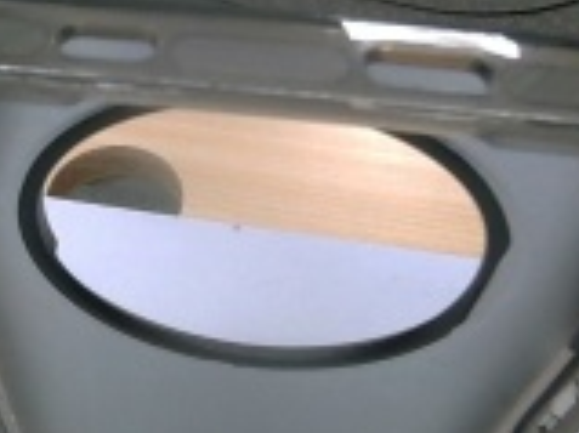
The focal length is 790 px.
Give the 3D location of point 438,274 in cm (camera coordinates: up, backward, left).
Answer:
(-1.7, -25.2, -4.4)

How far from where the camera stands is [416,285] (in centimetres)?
24.8

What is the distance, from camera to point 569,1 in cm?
149.5

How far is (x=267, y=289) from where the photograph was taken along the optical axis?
24.2 cm

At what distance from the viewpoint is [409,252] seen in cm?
25.7

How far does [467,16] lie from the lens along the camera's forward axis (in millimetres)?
1453

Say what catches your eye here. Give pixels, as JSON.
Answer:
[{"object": "phone case", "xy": [282, 329]}]

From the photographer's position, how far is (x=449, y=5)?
4.801ft

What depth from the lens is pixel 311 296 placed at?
0.796ft

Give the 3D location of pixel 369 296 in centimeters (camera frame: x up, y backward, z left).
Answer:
(-2.3, -24.5, -2.3)

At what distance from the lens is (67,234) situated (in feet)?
0.81
